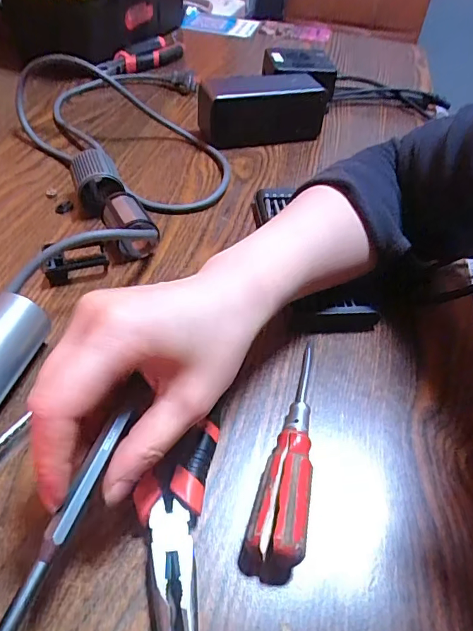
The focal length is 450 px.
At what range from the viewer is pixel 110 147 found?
45.8 cm

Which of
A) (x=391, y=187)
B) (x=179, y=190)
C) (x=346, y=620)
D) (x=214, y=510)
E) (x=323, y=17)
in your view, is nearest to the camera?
(x=346, y=620)

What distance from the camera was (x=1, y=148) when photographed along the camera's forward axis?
43.9 cm

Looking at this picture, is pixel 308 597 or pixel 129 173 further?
pixel 129 173

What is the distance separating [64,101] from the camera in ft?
1.685

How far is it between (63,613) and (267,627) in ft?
0.285

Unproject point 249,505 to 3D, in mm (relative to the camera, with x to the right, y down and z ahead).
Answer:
(7, 97, 232)

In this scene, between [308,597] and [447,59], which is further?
[447,59]

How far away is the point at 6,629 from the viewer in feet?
0.491

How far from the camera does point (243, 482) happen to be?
240 mm

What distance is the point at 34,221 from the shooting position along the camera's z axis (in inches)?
14.73

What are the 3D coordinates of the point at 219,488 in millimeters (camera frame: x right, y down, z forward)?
(-9, 90, 235)

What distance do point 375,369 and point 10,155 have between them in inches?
15.14

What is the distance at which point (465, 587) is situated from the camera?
0.689 ft

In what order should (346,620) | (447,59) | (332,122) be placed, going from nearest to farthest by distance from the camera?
(346,620) → (332,122) → (447,59)

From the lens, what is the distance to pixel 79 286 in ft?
1.068

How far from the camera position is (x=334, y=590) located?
0.679 ft

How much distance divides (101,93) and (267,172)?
0.792 feet

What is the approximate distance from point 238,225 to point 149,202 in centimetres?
8.1

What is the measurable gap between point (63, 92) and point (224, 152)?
21.8 centimetres

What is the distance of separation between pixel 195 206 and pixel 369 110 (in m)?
0.320

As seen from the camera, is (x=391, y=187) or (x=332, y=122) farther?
(x=332, y=122)

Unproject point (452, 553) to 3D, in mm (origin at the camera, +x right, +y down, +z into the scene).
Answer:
(105, 116, 220)
